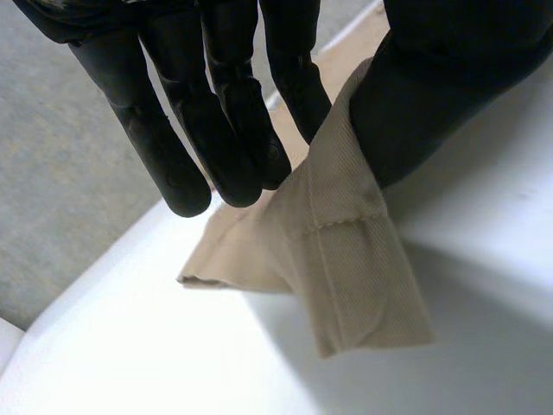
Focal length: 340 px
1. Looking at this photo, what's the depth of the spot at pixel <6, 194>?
56.4 cm.
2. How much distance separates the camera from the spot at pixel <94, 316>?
40.8 cm.
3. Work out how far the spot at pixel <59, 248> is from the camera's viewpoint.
61.0 cm.
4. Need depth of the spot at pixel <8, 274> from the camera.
58.8 cm.
